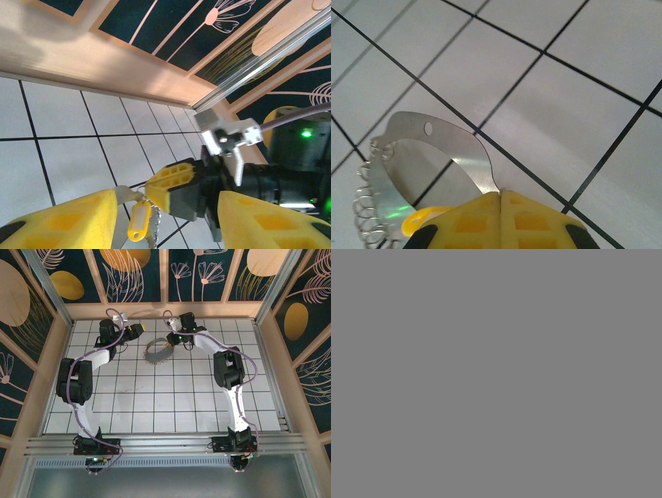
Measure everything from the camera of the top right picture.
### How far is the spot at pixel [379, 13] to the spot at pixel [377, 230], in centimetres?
Around 28.0cm.

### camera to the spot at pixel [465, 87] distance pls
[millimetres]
214mm or so.

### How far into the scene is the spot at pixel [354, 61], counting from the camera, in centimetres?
The depth is 27.1cm.

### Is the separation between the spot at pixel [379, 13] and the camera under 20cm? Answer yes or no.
no

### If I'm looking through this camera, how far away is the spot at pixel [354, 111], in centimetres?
Approximately 24.2cm.

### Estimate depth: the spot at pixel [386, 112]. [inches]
9.0in or so.

